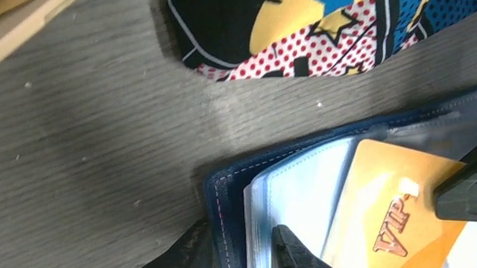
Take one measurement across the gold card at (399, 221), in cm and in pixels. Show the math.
Actual size ≈ 5.7 cm
Opposite edges: (338, 202), (456, 239)
Size in pixels = sqrt((456 - 338)^2 + (239 - 202)^2) = 124 px
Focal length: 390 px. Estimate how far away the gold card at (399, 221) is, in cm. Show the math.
Depth = focal length * actual size / size in pixels = 390 * 5.7 / 124 = 17.9 cm
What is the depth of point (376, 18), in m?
0.125
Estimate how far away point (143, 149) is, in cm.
12.7
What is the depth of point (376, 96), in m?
0.162
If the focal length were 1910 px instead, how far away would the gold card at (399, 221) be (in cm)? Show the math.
Depth = focal length * actual size / size in pixels = 1910 * 5.7 / 124 = 87.8 cm
